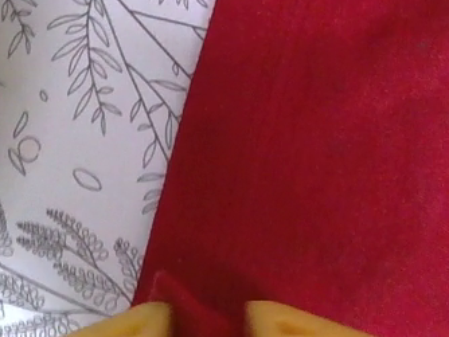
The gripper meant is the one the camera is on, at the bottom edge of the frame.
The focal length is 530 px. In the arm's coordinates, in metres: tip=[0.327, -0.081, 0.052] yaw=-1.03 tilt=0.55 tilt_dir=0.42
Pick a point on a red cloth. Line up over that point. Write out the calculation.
Red cloth: pixel (398, 167)
Going straight down, the gripper lands at: (210, 325)
Error right in the picture ~ 0.050 m
Error up in the picture ~ 0.028 m
Picture right, in the arm's axes = (cos(yaw), sin(yaw)) = (cos(-1.03), sin(-1.03)) = (0.515, -0.857)
Picture up, in the arm's axes = (-sin(yaw), cos(yaw)) = (0.857, 0.515)
Move = error right * picture right + error up * picture up = 0.050 * (0.515, -0.857) + 0.028 * (0.857, 0.515) = (0.050, -0.028) m
Target = tip + move = (0.327, -0.081) + (0.050, -0.028) = (0.377, -0.109) m
Length of the move = sqrt(0.050**2 + (-0.028)**2) = 0.057 m
Already lined up (within 0.02 m)? 0.057 >= 0.02, so no
